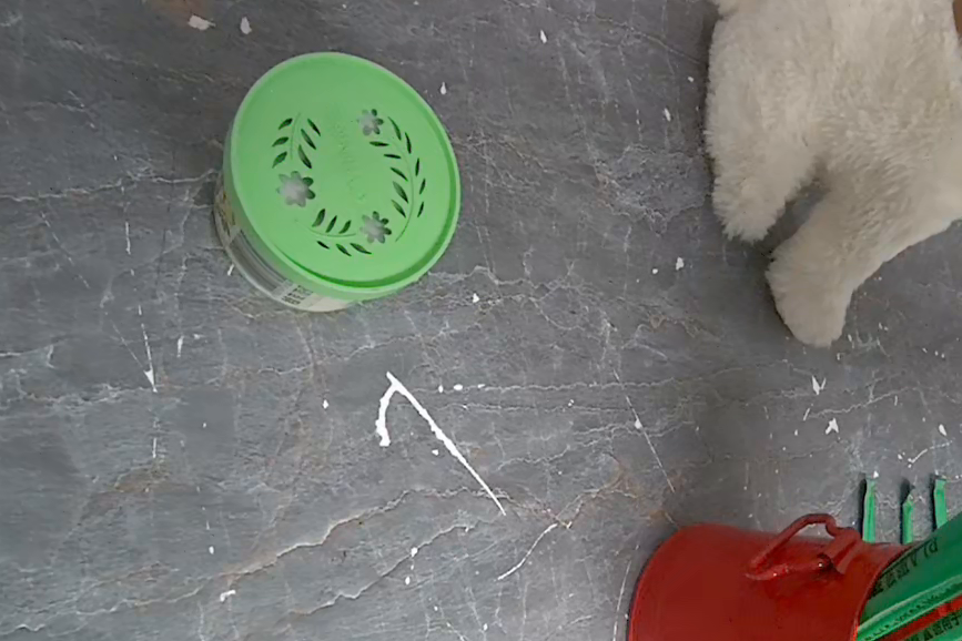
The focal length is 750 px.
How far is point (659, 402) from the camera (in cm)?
34.4
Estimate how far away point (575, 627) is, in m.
0.309
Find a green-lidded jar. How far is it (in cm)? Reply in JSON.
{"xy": [344, 181], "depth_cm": 21.8}
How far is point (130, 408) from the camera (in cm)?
22.6
